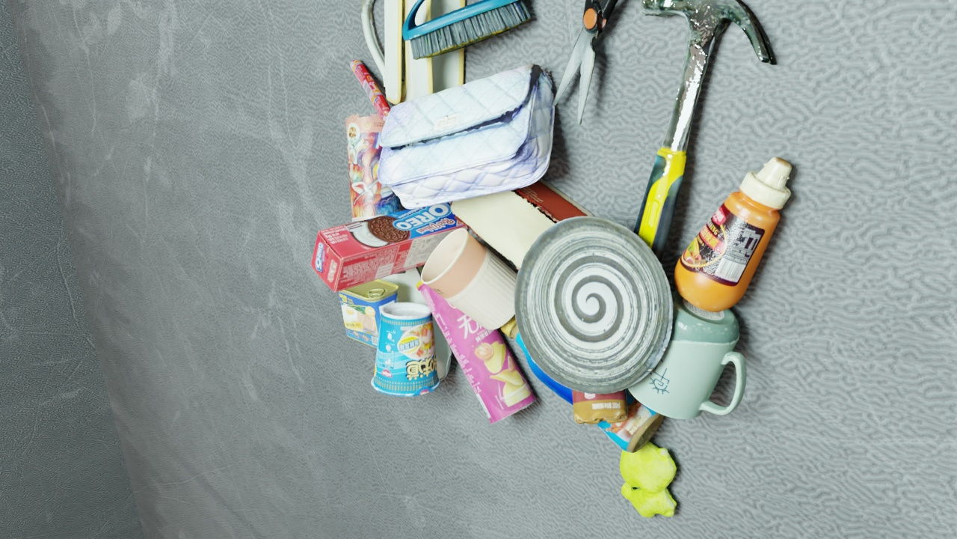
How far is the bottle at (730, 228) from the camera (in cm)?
62.3
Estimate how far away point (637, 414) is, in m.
0.776
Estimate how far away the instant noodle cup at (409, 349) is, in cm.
95.2
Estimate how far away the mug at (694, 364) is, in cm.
67.3
